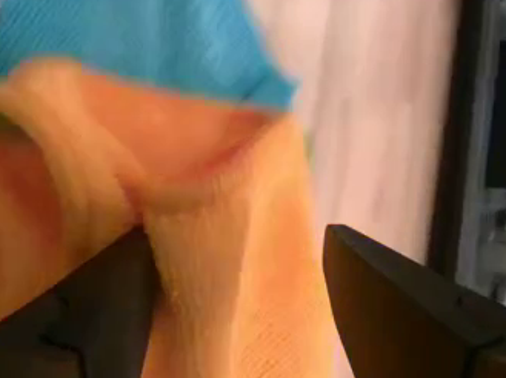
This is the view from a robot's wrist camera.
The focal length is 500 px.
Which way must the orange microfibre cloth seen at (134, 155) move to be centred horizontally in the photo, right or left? right
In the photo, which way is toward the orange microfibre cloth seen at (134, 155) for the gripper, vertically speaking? up
